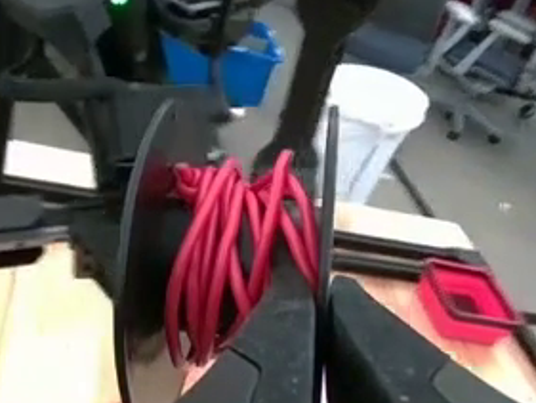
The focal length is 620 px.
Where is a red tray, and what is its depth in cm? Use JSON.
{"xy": [466, 300], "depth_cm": 87.9}
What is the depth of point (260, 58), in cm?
216.4
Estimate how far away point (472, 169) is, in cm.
344.5
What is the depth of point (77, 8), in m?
0.285
